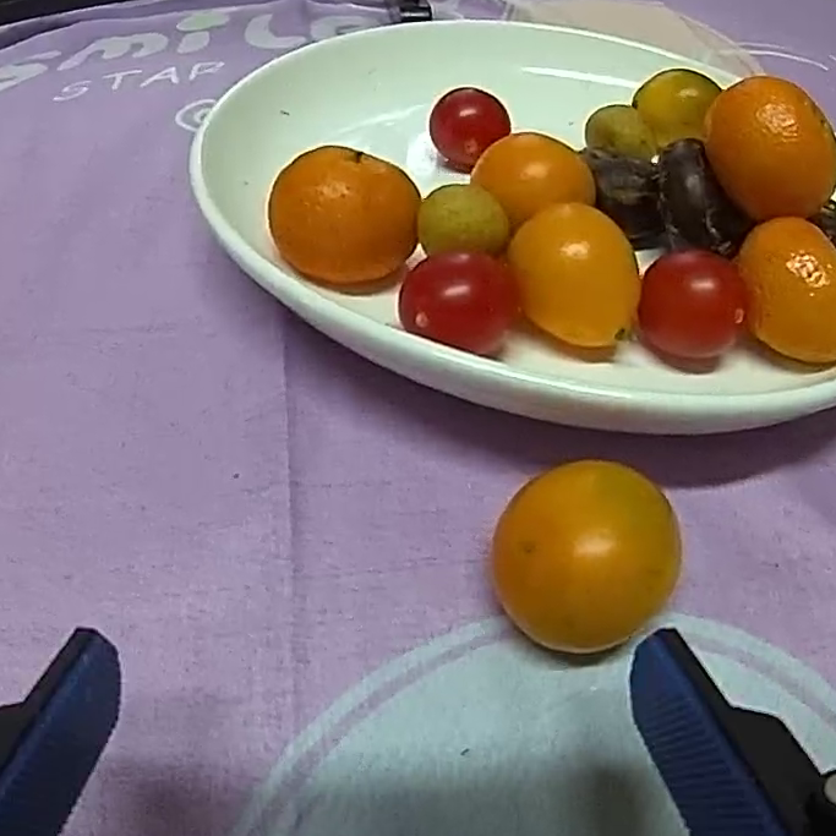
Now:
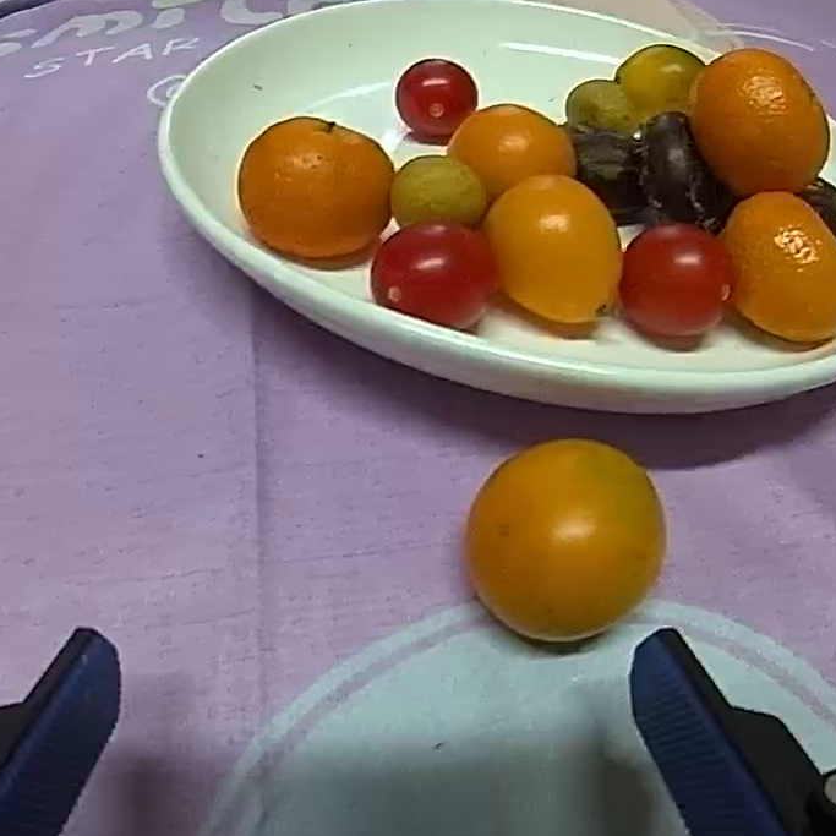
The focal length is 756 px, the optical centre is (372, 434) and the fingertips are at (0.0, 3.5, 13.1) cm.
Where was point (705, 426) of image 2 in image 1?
[720, 446]
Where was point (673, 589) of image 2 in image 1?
[688, 602]
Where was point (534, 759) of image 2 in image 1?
[554, 764]
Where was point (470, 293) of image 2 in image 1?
[494, 318]
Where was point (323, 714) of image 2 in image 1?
[354, 722]
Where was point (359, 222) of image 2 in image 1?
[386, 249]
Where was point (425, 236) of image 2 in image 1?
[450, 264]
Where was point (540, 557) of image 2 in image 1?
[562, 573]
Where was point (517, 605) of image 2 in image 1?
[540, 619]
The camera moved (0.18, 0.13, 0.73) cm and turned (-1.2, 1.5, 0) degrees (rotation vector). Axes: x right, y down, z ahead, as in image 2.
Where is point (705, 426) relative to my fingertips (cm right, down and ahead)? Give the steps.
Same point in image 1: (720, 446)
Lens distortion: too large to triangulate
Depth by eye: about 17.9 cm
Right of the camera: about 8.5 cm
Down from the camera: about -0.2 cm
Offset = (right, down, depth) - fingertips = (8.5, -0.2, 17.9) - (0.0, 3.5, 13.1) = (8.5, -3.7, 4.8) cm
Between the fingers? no
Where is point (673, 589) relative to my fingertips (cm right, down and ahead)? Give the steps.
Same point in image 1: (688, 602)
Lens distortion: too large to triangulate
Depth by eye: about 15.0 cm
Right of the camera: about 6.5 cm
Down from the camera: about 3.3 cm
Offset = (right, down, depth) - fingertips = (6.5, 3.3, 15.0) - (0.0, 3.5, 13.1) = (6.5, -0.2, 1.9) cm
Between the fingers? no
